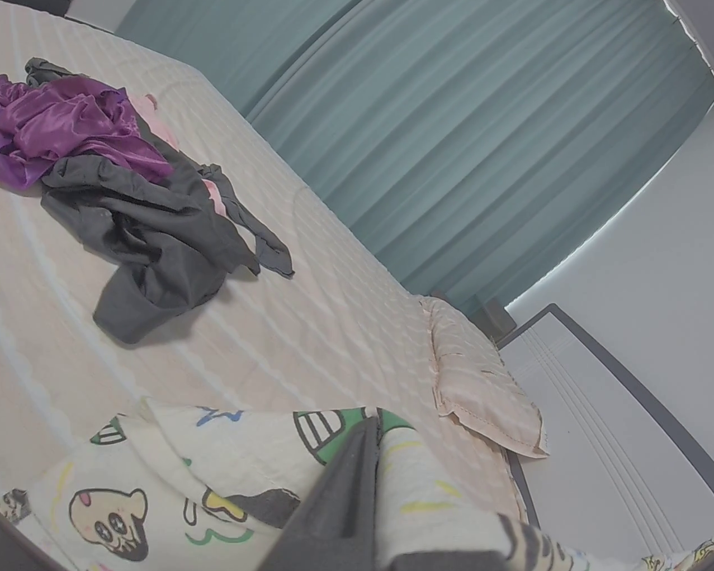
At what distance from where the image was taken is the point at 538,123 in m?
1.162

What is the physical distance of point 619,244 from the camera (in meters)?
1.033

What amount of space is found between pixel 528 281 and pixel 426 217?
68.4cm

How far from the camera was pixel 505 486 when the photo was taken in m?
0.600

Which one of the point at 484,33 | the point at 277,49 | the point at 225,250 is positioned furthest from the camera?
the point at 277,49

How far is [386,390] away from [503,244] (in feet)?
3.944

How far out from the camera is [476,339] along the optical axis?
108.4cm

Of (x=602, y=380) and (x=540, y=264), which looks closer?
(x=602, y=380)

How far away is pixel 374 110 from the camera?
129.8 cm

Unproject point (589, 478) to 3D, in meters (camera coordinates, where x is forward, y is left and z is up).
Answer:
(0.504, -0.564, -0.491)

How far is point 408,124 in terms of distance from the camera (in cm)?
129.2

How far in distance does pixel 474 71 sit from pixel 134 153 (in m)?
1.487

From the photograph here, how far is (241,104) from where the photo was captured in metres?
1.388

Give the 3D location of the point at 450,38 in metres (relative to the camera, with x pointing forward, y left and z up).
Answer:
(1.103, -0.445, 1.228)

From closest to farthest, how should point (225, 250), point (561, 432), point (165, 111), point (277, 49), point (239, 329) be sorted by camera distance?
point (225, 250) → point (239, 329) → point (165, 111) → point (561, 432) → point (277, 49)

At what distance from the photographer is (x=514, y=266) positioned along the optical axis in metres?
1.446

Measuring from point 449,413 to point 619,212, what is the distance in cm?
150.1

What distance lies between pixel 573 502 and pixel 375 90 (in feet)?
5.736

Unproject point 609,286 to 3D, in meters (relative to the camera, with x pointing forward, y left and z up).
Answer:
(0.935, -1.030, -0.015)

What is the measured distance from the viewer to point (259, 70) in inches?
51.58

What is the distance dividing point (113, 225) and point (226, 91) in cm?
156.6

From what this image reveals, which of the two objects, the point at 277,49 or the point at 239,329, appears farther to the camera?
the point at 277,49

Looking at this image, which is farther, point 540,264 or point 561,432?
point 540,264
